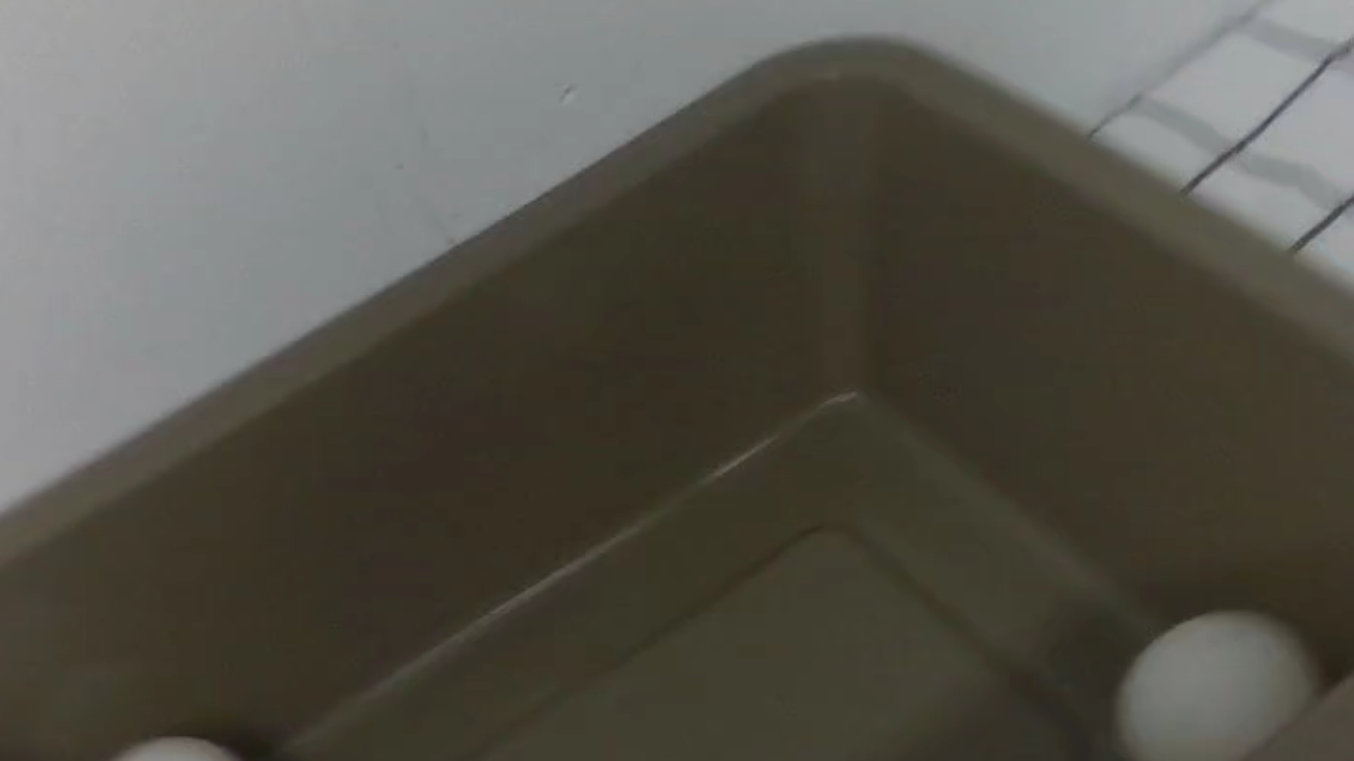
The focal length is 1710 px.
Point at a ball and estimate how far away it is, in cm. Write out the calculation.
Position in the image: (1220, 682)
Edge pixels: (1124, 755), (1290, 631)
Size in the image = √((1290 - 1124)² + (755 - 631)²) = 207 px
True size ≈ 4.3 cm
Distance = focal length × true size / size in the image = 1710 × 4.3 / 207 = 35.5 cm
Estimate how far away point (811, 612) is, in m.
0.428
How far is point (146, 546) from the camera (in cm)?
35.4
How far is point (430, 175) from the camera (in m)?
0.376
